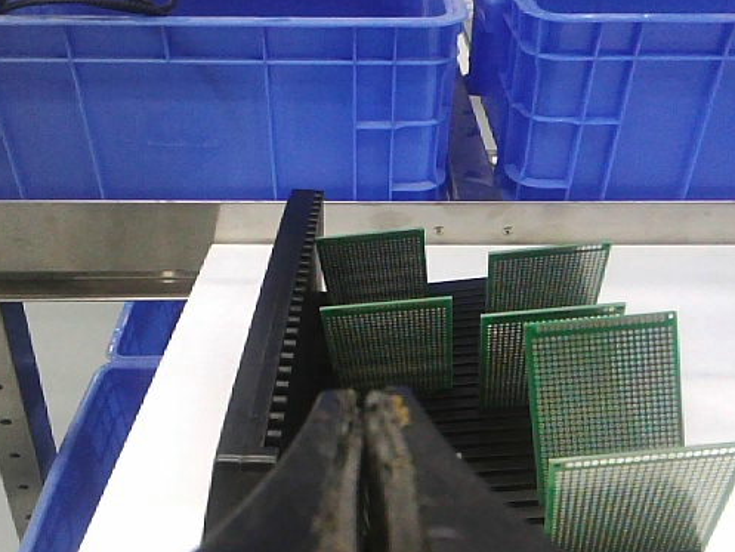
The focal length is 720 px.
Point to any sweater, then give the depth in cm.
Sweater not visible
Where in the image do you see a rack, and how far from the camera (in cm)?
[275, 342], 29 cm
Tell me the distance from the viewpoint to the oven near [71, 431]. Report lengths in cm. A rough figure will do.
Not in frame
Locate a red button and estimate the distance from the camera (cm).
Not in this picture
